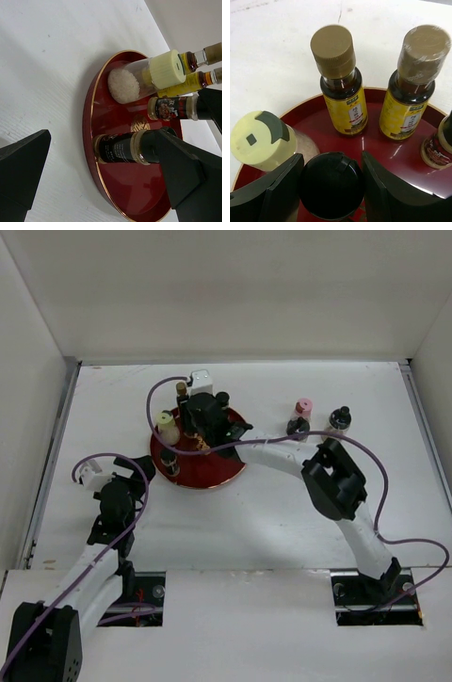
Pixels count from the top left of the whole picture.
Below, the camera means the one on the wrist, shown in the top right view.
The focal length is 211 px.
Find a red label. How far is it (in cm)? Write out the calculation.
Location: (443, 151)
Endpoints: (426, 139), (450, 163)
Apparent size = sqrt((450 - 426)^2 + (163 - 139)^2) = 34 px
Real size: about 3.4 cm
Distance = focal length * real size / apparent size = 211 * 3.4 / 34 = 21.1 cm
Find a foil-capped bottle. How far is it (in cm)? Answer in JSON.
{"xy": [416, 79], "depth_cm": 14.2}
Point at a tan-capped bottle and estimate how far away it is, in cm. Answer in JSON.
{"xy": [339, 79], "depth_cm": 15.9}
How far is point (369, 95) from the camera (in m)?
0.273
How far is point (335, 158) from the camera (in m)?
0.128
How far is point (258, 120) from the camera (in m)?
0.177
